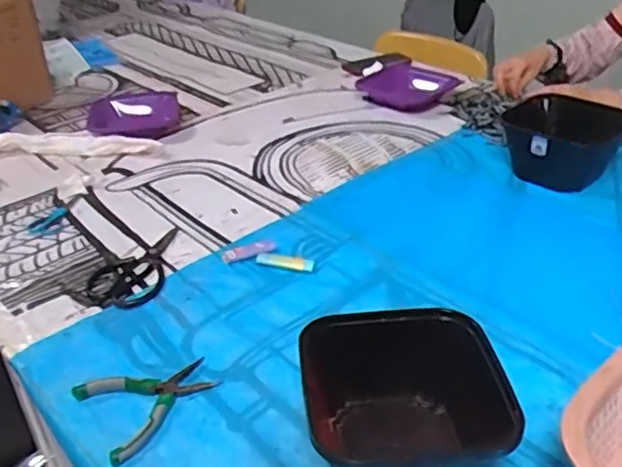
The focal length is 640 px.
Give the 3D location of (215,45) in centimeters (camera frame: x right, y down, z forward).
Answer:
(-36.6, -71.7, 246.9)

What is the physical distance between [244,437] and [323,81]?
1257 mm

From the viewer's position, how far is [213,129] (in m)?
1.519

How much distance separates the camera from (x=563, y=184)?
1095 mm

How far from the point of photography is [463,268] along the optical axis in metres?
0.933

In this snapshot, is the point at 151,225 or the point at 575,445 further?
the point at 151,225

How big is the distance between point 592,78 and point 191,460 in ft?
4.836

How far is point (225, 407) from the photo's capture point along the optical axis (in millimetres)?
715

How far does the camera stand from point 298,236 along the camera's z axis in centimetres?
101.2

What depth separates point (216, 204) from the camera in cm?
113.2

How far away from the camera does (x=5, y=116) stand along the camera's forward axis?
1.589 metres

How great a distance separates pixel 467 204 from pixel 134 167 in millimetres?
692

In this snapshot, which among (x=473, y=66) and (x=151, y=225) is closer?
(x=151, y=225)

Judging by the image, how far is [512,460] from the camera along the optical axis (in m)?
0.639

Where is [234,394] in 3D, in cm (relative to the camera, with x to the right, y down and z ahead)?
(-8.8, 18.5, 73.0)

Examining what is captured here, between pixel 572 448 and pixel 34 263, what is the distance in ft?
2.681

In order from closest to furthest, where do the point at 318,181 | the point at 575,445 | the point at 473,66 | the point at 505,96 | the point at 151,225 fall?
the point at 575,445 → the point at 151,225 → the point at 318,181 → the point at 505,96 → the point at 473,66

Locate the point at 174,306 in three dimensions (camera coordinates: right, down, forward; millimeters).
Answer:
(-187, 100, 870)

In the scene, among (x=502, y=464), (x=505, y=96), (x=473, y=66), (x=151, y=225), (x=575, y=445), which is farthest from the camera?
(x=473, y=66)

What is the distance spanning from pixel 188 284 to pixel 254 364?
20.0cm

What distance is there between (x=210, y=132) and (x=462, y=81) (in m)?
0.602

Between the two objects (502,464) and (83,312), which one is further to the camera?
(83,312)

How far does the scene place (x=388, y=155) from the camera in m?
1.313
